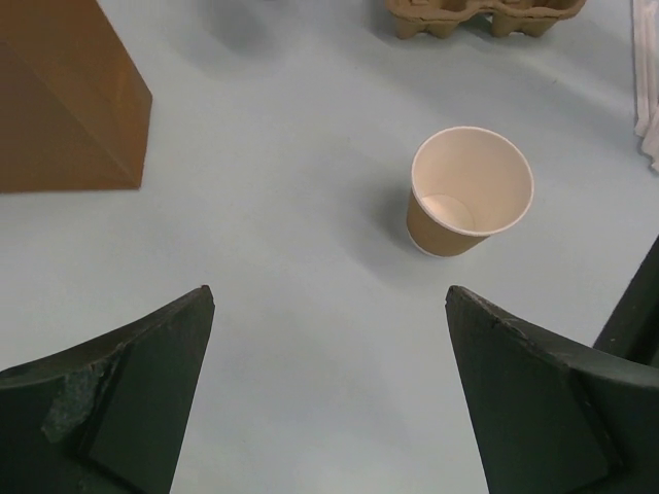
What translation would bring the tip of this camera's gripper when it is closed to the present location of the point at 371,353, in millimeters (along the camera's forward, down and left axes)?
(181, 67, -33)

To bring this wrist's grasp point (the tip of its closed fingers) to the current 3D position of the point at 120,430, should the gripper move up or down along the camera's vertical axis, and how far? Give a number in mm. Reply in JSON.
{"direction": "down", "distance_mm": 21}

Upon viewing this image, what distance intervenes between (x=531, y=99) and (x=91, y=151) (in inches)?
16.74

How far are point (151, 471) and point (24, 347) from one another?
30.9 centimetres

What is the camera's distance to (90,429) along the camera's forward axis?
7.6cm

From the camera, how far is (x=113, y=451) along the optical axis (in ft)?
0.27

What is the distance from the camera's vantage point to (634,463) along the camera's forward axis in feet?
0.20

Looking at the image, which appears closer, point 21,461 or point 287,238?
point 21,461

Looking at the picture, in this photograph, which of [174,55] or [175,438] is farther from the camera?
[174,55]

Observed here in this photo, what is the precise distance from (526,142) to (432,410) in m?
0.28

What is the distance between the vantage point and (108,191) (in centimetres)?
37.8

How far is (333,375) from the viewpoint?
32.4 cm

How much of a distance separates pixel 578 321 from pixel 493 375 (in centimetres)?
28.9

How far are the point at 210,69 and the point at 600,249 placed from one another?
429mm

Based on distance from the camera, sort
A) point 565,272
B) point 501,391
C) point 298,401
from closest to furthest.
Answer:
point 501,391
point 298,401
point 565,272

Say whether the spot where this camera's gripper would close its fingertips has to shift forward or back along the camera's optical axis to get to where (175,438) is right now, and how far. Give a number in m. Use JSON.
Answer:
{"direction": "back", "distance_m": 0.034}

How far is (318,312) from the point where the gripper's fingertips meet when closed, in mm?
196

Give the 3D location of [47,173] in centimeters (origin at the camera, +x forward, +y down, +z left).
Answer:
(34.4, -6.6, 24.7)

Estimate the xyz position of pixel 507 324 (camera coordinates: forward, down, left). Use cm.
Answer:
(10.5, 2.0, -4.6)

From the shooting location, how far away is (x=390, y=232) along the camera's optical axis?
368mm

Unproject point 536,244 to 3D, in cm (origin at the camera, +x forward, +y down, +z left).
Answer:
(36.6, -0.5, -18.6)

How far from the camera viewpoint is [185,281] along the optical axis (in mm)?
349

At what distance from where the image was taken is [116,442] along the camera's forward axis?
0.08 meters

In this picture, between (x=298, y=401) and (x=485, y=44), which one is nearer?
(x=298, y=401)

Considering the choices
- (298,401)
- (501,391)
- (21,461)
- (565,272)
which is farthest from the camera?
(565,272)

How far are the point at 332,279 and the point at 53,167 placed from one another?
0.26m

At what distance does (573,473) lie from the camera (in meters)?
0.07
